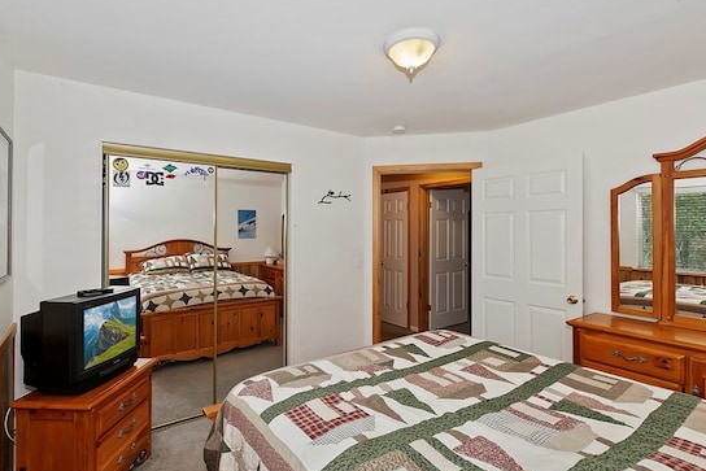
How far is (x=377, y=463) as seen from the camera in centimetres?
117

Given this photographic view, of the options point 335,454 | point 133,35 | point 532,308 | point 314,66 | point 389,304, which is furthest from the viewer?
point 389,304

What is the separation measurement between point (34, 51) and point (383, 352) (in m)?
2.53

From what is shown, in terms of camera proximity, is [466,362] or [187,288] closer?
[466,362]

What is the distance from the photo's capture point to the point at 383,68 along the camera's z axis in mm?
2204

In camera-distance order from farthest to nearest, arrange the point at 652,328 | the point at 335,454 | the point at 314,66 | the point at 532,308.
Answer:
the point at 532,308 → the point at 652,328 → the point at 314,66 → the point at 335,454

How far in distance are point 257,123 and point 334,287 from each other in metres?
1.67

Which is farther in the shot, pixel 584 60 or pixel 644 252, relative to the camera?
pixel 644 252

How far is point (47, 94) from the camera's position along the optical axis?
2212 mm

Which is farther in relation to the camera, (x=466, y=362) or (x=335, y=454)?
(x=466, y=362)

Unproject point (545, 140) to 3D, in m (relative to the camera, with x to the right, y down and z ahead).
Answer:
(1.63, -0.81, 3.27)

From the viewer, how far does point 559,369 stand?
1985 millimetres

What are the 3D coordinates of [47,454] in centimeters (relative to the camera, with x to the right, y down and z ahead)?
(-149, 107, 177)

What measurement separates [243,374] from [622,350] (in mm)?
2771

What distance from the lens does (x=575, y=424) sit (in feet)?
4.76

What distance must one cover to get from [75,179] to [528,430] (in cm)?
279

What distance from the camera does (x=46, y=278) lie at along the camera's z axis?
7.25ft

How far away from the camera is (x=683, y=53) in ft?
6.99

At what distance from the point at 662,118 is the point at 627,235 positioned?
32.4 inches

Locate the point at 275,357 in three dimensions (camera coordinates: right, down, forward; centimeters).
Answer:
(-71, 110, 339)

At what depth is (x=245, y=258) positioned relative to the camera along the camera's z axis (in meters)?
3.18

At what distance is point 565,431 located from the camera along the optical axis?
141cm

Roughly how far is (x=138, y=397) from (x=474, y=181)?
3169 millimetres
